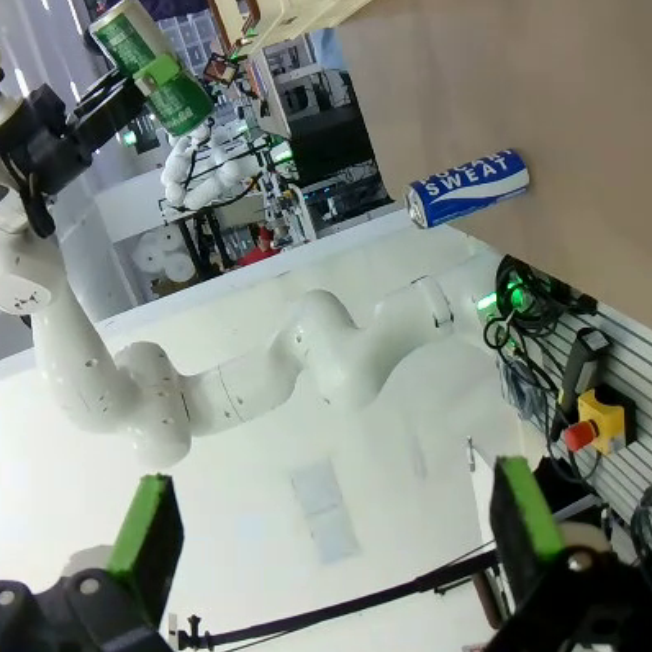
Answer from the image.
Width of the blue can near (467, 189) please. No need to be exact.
0.05 m.
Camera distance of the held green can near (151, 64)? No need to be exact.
0.49 m.
